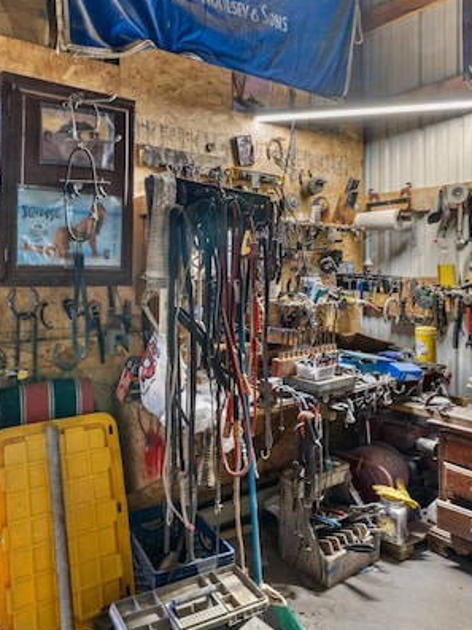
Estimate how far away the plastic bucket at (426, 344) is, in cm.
352.1
